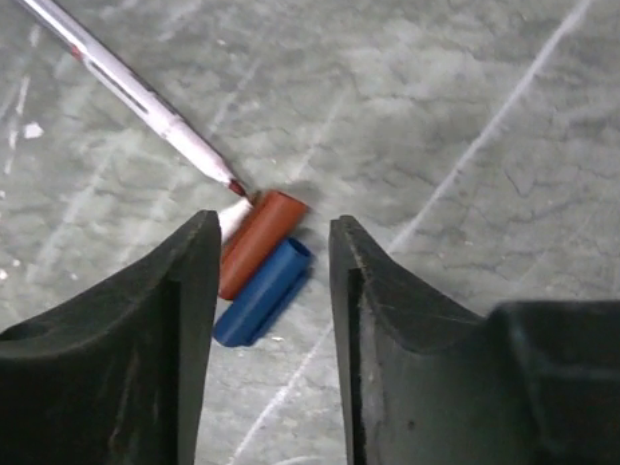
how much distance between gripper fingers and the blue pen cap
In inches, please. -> 1.9 in
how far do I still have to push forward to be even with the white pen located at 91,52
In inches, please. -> 3.5 in
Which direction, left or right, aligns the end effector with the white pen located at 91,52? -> left
